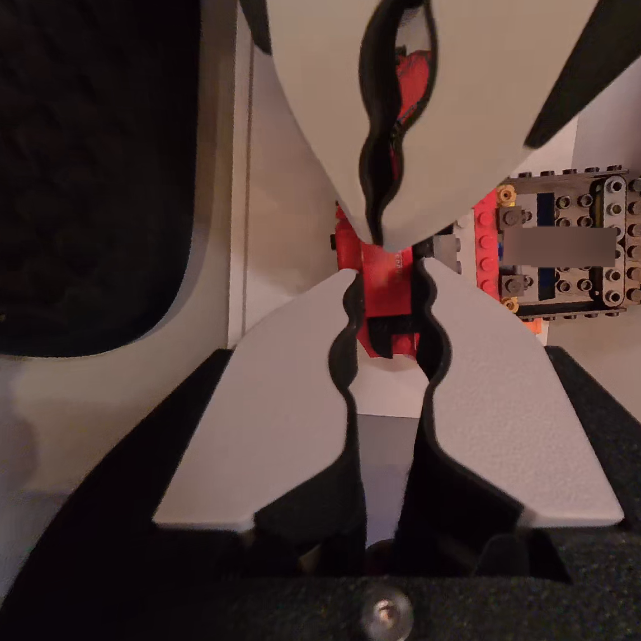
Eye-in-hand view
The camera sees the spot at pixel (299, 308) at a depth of 10.9 cm.
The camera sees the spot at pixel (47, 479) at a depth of 21.0 cm.
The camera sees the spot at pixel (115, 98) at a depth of 15.7 cm.
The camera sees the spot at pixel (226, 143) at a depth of 17.3 cm.
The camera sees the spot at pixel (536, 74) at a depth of 7.2 cm.
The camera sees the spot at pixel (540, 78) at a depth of 7.2 cm.
